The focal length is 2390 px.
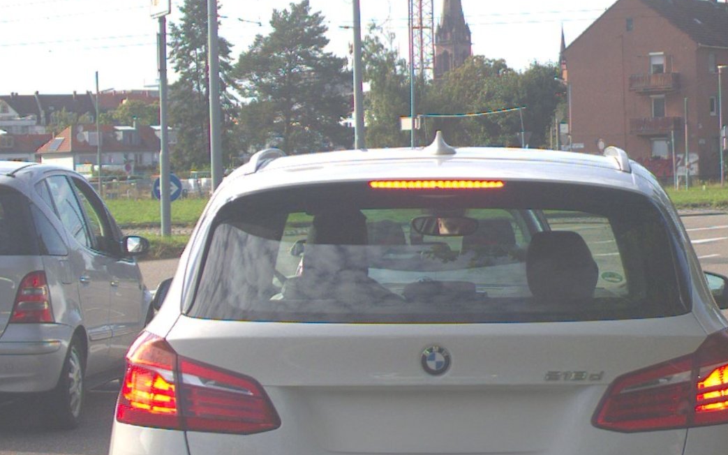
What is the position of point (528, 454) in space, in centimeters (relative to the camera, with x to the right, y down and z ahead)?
(41, 56, 592)

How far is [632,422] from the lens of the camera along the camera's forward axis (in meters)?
5.86

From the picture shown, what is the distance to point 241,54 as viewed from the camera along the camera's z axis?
71.1m

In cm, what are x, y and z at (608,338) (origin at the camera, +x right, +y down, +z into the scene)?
(59, 27, 581)

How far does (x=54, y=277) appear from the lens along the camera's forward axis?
13563mm

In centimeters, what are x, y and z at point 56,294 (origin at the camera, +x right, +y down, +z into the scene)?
(-172, 37, 1351)

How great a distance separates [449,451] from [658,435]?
521 millimetres

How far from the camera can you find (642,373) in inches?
230

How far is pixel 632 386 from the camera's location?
5.85 meters

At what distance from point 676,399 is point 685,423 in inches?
2.6

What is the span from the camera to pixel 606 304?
592 cm

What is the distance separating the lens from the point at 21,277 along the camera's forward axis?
13.5 meters

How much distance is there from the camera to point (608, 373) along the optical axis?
5.83 metres

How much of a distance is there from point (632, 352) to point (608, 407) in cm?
15

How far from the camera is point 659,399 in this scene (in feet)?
19.2

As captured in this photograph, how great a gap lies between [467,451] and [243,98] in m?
65.5
